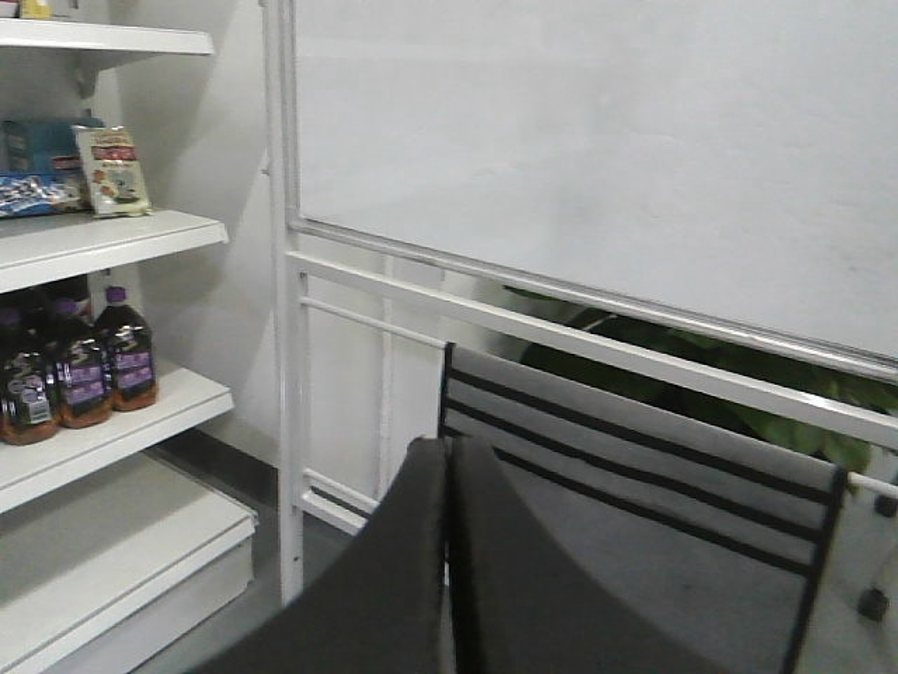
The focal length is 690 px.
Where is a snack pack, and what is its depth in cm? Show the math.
Location: (107, 150)
Endpoints: (101, 127), (123, 213)
Size in pixels = √((123 - 101)² + (213 - 127)²) = 89 px
Actual size ≈ 15.0 cm
Distance = focal length · actual size / size in pixels = 690 · 15.0 / 89 = 116.3 cm
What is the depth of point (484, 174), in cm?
76.9
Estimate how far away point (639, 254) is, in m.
0.685
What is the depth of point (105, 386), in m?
1.101
